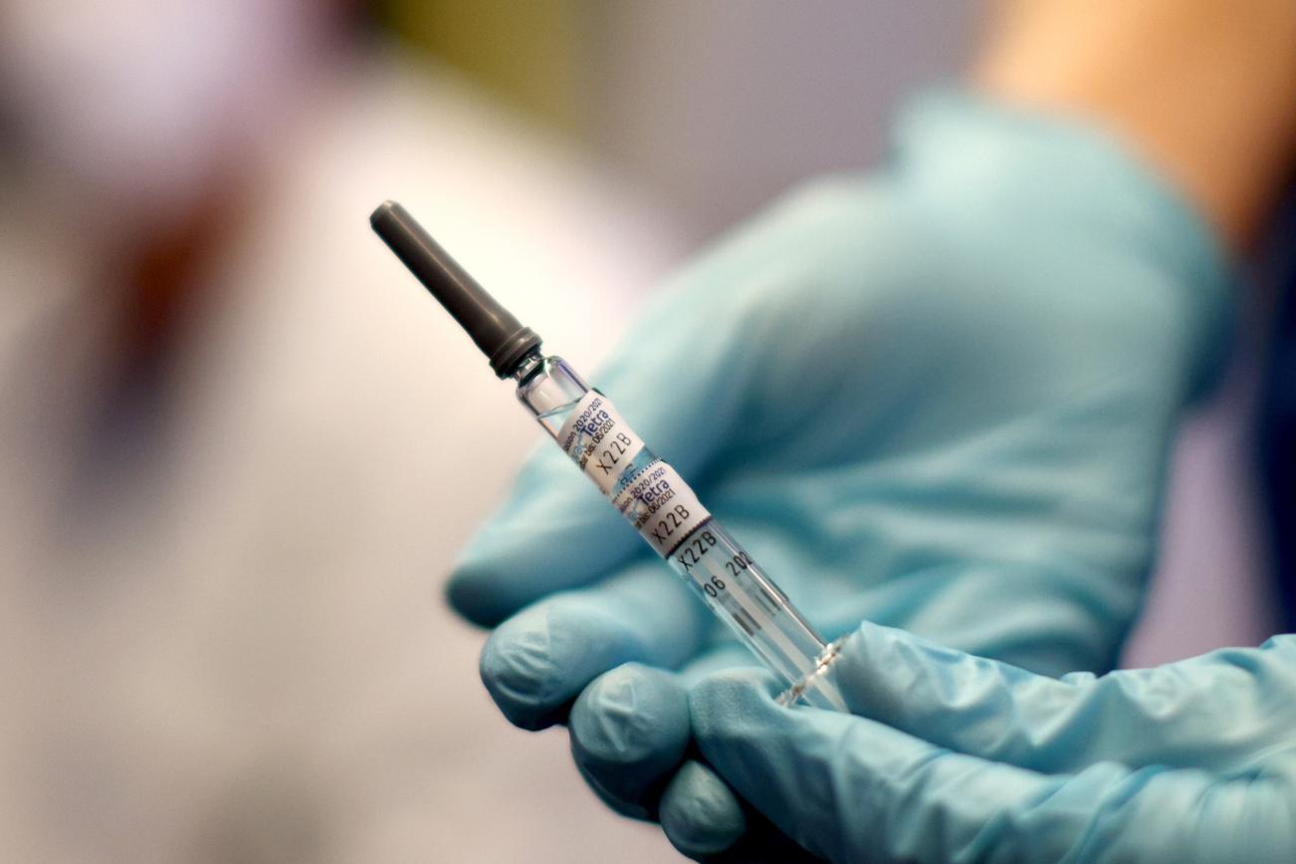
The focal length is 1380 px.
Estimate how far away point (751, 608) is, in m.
0.175
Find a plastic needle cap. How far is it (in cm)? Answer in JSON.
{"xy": [455, 289], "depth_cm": 16.9}
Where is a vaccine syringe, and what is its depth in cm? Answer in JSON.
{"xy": [626, 469], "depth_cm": 17.2}
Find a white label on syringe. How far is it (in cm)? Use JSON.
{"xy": [638, 487], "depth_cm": 17.1}
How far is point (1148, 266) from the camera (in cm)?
25.0
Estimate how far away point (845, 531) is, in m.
0.210
